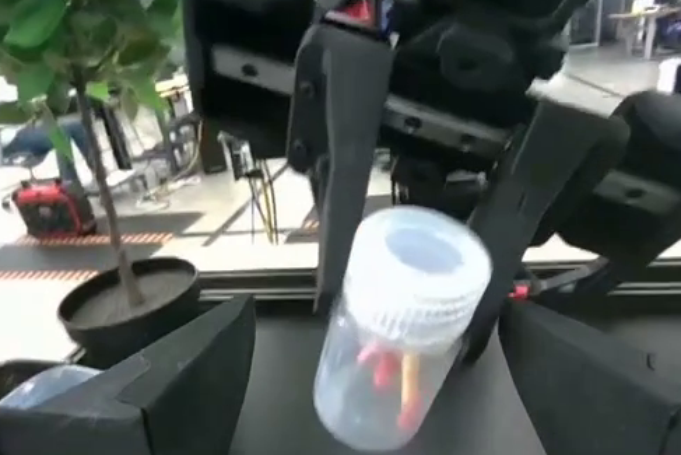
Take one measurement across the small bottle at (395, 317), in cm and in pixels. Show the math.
Physical span: about 6.5 cm
Edges: (341, 441), (441, 213)
Apparent span = sqrt((441 - 341)^2 + (441 - 213)^2) = 249 px
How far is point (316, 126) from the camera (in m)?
0.144
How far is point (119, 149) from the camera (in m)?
3.909
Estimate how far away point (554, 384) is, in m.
0.084
